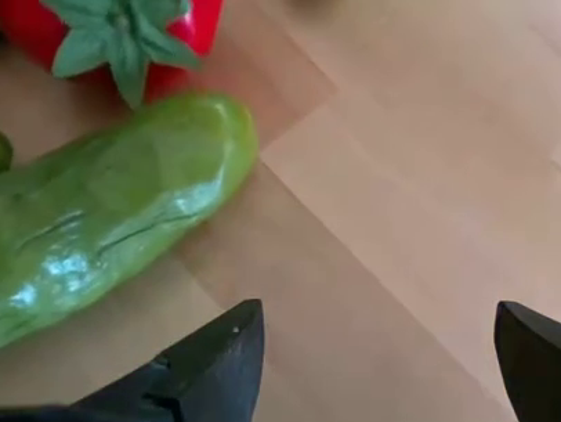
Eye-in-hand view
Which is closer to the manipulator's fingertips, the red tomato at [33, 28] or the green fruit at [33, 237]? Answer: the green fruit
